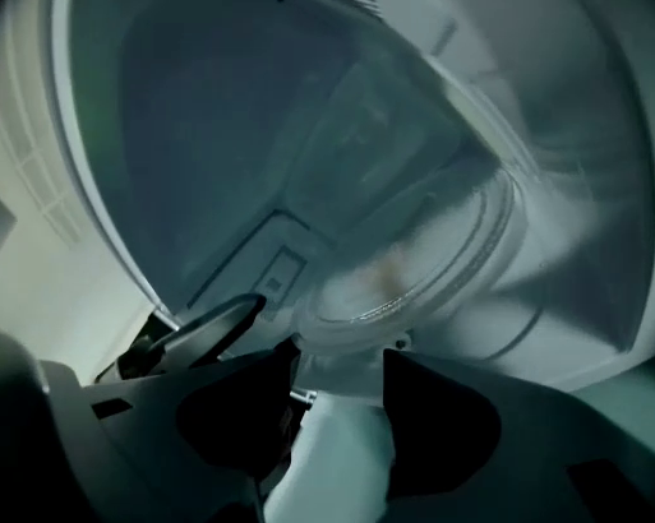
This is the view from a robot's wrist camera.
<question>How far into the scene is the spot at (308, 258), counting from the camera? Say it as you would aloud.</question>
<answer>three hundred sixty millimetres</answer>
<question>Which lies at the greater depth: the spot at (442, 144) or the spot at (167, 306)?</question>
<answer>the spot at (442, 144)</answer>
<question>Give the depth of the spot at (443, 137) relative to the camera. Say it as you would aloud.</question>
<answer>two hundred one millimetres</answer>
